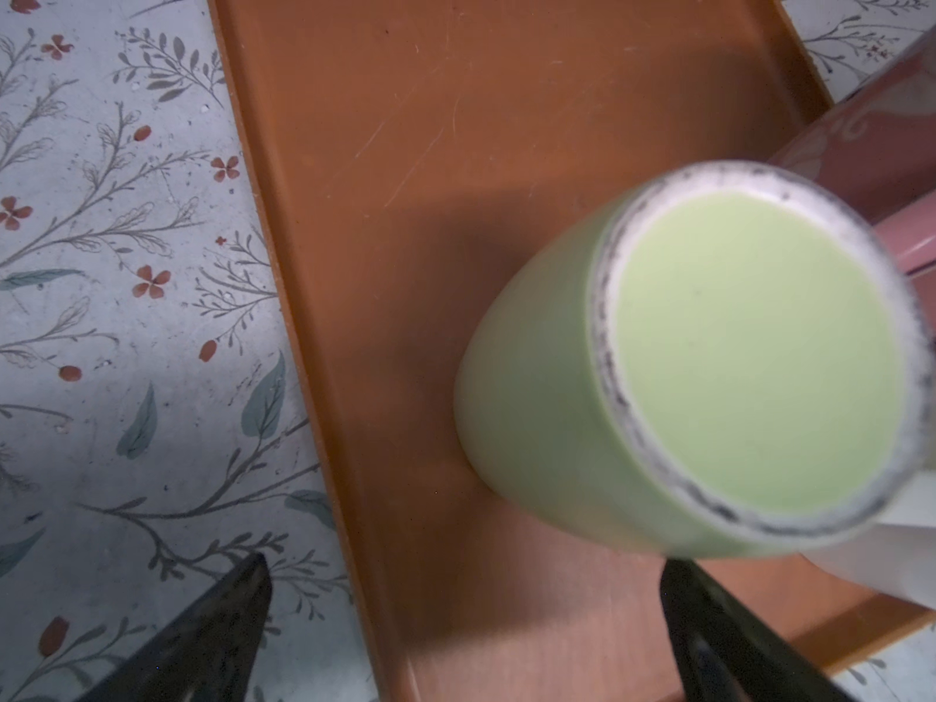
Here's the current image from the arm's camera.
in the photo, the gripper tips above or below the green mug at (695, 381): Below.
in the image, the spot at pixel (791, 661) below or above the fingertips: Below.
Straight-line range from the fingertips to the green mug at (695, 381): 67 mm.
